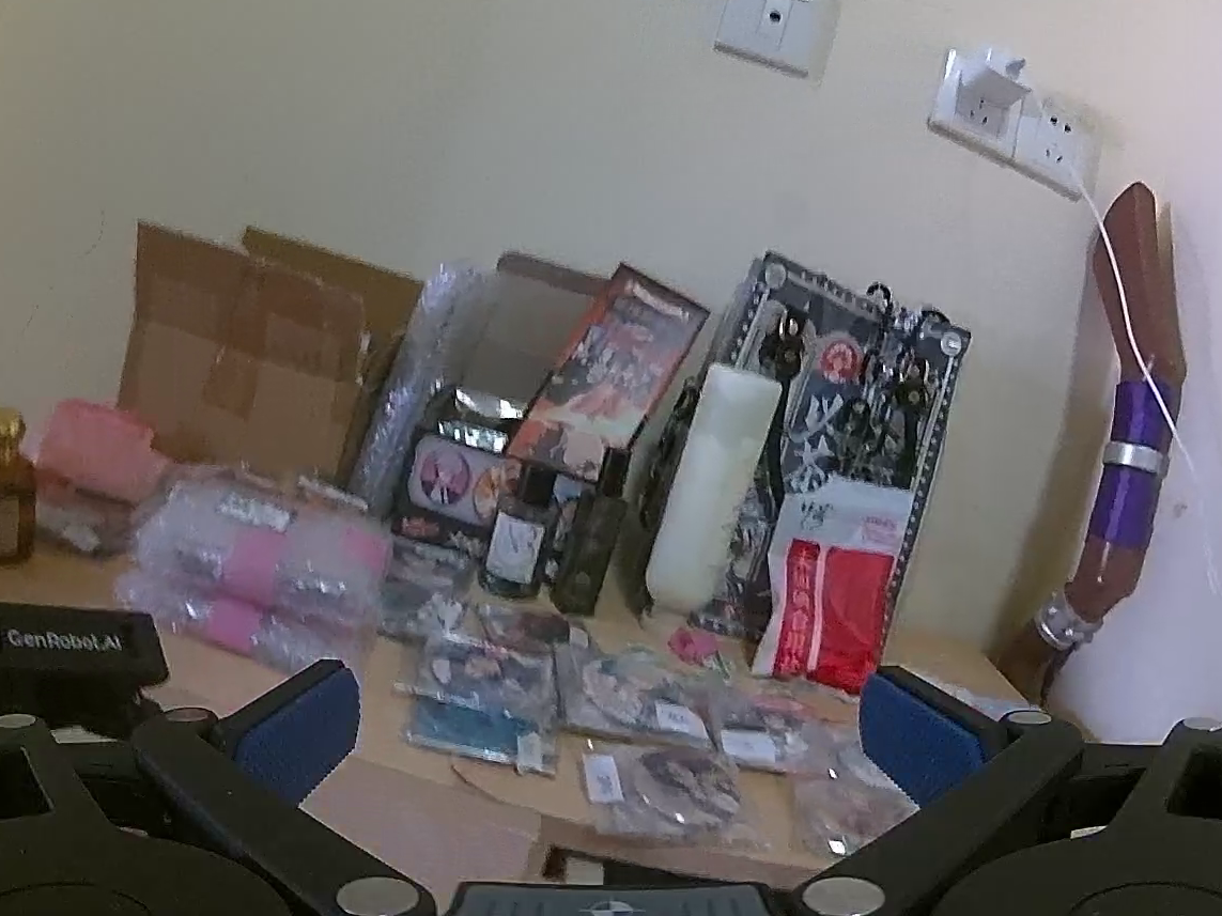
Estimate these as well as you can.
With the red-and-white pouch as reference, answer right or left: where is the cardboard box at (263,355) in the image? Left.
Starting at the red-and-white pouch in the picture, would you move down or up to reach the cardboard box at (263,355)? Up.
Looking at this image, is the white cylinder too wide for a gripper whose fingers open to 3 cm? Yes.
What should the robot do to move the white cylinder at (712,482) to where the cardboard box at (263,355) is? Give the distances along the camera's left/right, up/down and forward/back. [centimetres] 34.8 cm left, 10.1 cm up, 2.0 cm forward.
